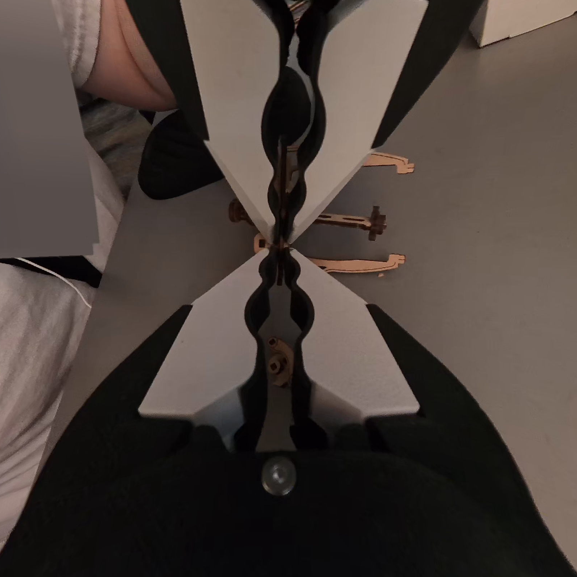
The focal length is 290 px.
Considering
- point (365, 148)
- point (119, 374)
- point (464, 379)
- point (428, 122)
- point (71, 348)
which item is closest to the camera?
point (119, 374)

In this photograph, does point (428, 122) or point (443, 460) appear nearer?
point (443, 460)

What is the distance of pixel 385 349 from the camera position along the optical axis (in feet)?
0.264

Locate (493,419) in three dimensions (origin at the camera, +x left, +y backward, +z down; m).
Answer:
(-0.084, -0.123, 0.053)

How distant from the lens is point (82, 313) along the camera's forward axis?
0.239m

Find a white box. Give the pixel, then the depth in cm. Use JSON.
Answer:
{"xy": [537, 9], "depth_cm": 19.3}

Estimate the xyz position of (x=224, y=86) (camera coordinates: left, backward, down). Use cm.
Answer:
(1.9, -8.3, -6.0)

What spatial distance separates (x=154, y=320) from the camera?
21.3cm

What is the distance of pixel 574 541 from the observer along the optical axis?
4.07 inches

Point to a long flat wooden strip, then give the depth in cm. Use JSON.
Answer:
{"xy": [357, 264], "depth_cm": 16.5}

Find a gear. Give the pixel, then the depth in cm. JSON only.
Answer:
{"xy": [376, 223], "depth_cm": 15.0}

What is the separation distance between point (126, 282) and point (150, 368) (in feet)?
0.650

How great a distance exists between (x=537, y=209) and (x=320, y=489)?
0.177 metres

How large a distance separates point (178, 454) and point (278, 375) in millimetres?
97

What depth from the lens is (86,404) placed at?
2.62 inches

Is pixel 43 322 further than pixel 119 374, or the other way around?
pixel 43 322

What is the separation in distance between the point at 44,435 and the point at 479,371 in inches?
11.03

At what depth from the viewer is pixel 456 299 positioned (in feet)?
0.484

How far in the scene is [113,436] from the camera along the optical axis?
6.1 cm

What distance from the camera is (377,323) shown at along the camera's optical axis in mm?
89
